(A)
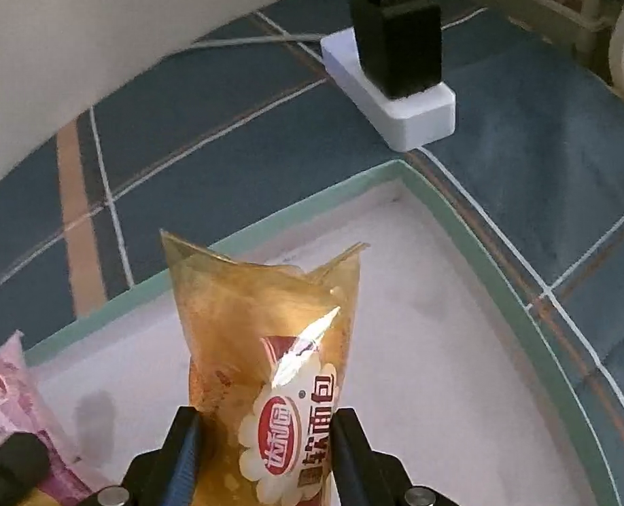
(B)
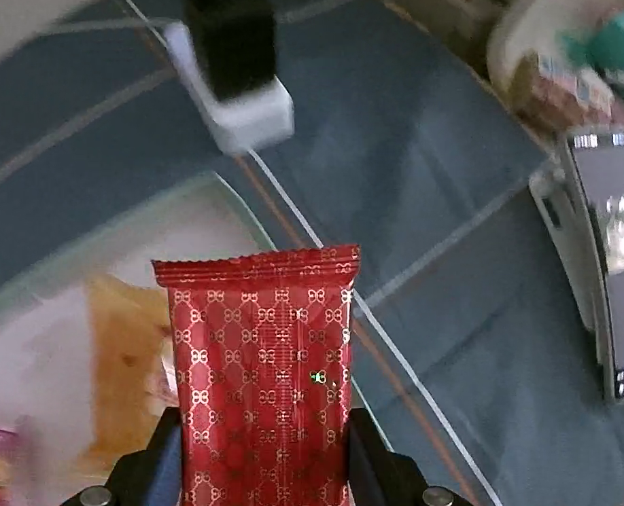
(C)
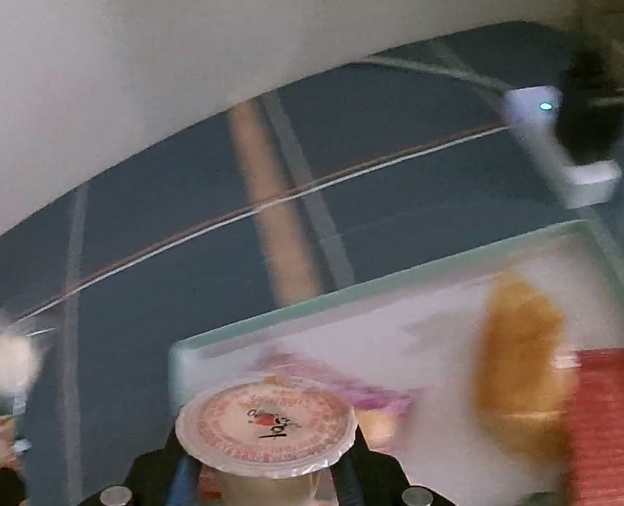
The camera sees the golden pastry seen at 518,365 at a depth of 19.1 cm.
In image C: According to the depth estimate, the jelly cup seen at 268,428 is 9.8 cm from the camera.
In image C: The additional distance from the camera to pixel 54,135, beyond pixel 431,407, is 15.5 cm.
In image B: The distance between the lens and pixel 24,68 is 28.4 cm.
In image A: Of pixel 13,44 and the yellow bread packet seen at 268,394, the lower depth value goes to the yellow bread packet seen at 268,394.
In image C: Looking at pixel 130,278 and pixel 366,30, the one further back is pixel 366,30.
